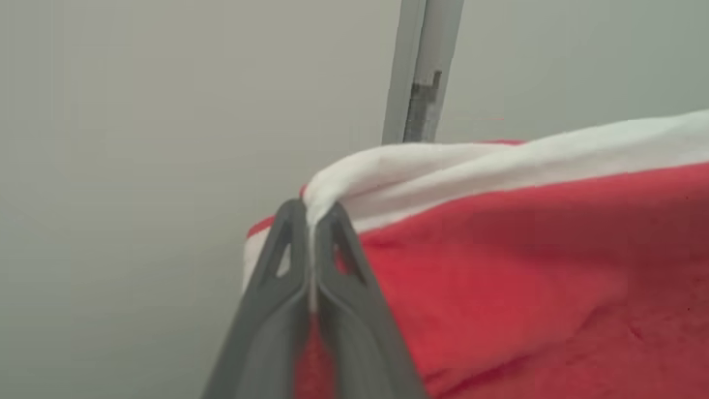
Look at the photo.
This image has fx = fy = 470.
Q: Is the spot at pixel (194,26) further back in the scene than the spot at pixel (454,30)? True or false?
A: false
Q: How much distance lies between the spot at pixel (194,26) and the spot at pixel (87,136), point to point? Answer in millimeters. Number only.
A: 120
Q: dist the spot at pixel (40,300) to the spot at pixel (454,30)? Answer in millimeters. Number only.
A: 465
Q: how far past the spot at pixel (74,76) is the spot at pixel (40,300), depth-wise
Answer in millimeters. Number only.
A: 68
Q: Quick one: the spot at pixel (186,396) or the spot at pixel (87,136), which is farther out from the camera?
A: spot at pixel (186,396)
